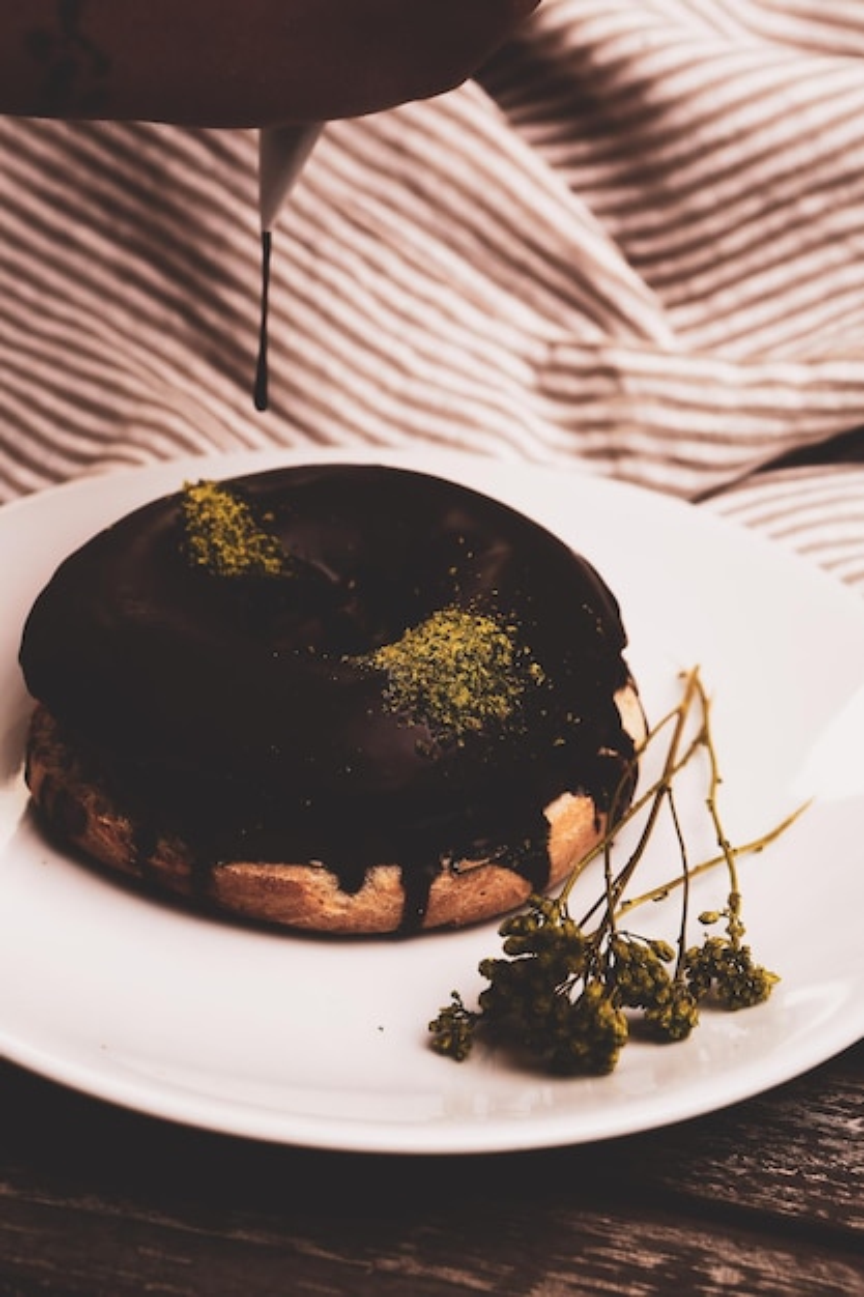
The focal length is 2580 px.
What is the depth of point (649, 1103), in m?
0.349
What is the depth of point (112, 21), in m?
0.354
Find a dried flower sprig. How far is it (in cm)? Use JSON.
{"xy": [608, 962], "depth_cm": 36.5}
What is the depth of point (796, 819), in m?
0.418
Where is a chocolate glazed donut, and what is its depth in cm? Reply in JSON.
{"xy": [332, 701], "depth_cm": 39.0}
